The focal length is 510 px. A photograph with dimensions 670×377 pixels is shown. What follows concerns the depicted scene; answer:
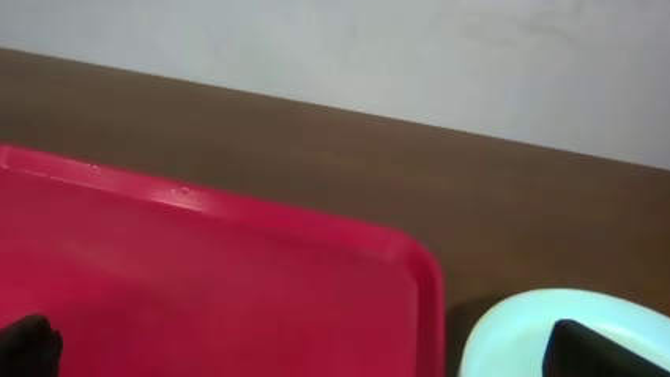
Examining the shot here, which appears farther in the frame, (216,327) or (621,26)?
(621,26)

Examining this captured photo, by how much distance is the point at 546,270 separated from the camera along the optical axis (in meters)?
0.412

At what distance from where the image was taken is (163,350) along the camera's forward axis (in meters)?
0.290

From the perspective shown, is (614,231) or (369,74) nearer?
(614,231)

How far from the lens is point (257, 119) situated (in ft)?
1.877

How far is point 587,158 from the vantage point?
607 mm

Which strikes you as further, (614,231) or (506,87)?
(506,87)

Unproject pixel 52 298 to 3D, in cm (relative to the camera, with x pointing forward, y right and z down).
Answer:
(30.8, -17.5, 6.8)

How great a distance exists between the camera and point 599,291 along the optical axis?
40.1 cm

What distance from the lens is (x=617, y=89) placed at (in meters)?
0.582

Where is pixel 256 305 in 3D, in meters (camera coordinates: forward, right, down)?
(0.332, -0.051, 0.075)

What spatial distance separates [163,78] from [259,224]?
1.102 feet

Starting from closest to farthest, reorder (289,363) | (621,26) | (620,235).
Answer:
(289,363) → (620,235) → (621,26)

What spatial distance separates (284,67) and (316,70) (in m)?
0.039

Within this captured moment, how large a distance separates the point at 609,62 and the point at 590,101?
4.7 centimetres

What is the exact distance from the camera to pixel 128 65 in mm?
646

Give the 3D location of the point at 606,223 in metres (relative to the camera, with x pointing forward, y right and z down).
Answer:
(0.487, 0.247, 0.031)

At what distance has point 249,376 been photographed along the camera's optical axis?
287 mm

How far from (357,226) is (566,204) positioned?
0.234 metres

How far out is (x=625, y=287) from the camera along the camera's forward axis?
410 mm

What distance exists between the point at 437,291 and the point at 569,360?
26.0 centimetres

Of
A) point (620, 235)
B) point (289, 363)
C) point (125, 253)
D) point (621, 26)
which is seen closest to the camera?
point (289, 363)

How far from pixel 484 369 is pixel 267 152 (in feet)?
0.977
